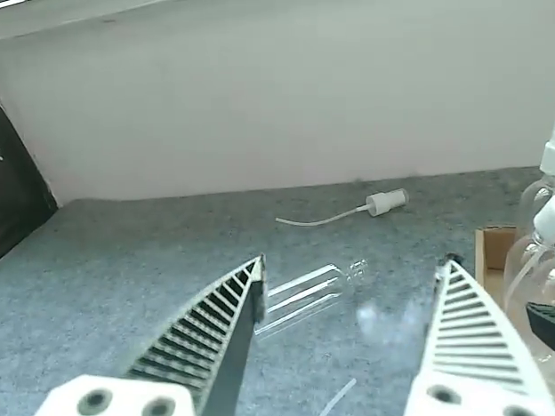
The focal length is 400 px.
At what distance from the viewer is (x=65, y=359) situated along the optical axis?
0.35 m

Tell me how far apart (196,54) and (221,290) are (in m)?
0.40

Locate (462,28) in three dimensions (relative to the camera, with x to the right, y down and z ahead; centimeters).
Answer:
(17.9, -17.3, 39.1)

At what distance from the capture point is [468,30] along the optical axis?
0.39m

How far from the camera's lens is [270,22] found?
0.42 metres

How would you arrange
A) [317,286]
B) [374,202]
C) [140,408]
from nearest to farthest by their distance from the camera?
[140,408] < [317,286] < [374,202]

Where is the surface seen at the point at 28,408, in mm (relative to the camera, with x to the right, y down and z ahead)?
(-194, 156, 310)

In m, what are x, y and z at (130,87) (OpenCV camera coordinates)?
(-0.178, -0.145, 0.485)

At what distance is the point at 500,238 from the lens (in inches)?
12.49

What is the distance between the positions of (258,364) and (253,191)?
10.40 inches

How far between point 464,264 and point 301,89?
0.25 meters

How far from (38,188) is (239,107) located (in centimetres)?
32.9

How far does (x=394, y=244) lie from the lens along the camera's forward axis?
1.265ft

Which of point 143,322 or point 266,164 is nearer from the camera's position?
point 143,322

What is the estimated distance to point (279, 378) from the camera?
0.29m

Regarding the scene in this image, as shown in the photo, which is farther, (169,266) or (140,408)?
(169,266)

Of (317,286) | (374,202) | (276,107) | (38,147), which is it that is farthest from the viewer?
(38,147)

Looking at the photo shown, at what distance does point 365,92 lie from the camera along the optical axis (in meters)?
0.44

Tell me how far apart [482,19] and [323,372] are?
351mm

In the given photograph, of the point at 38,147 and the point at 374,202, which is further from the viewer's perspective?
the point at 38,147

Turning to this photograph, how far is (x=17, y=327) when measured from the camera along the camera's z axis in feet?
1.29

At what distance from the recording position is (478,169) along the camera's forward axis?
462 millimetres

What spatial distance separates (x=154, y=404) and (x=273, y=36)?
41.4 centimetres
